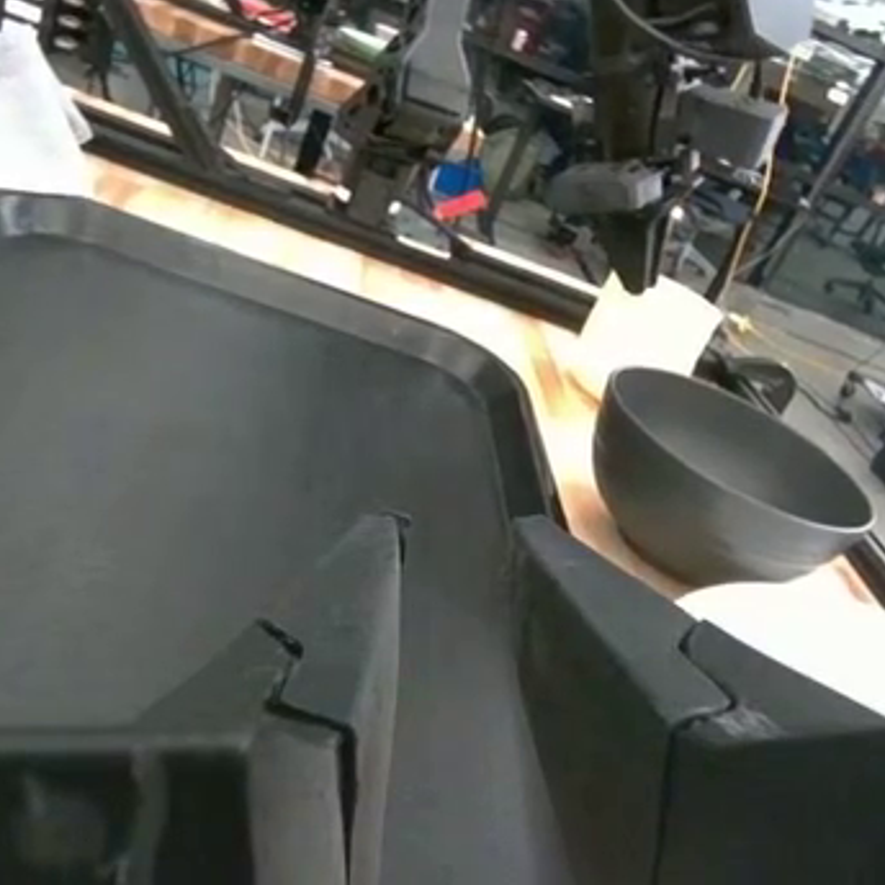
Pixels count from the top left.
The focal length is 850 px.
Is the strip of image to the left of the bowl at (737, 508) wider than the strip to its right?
Yes
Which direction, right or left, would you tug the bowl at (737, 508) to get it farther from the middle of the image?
Right
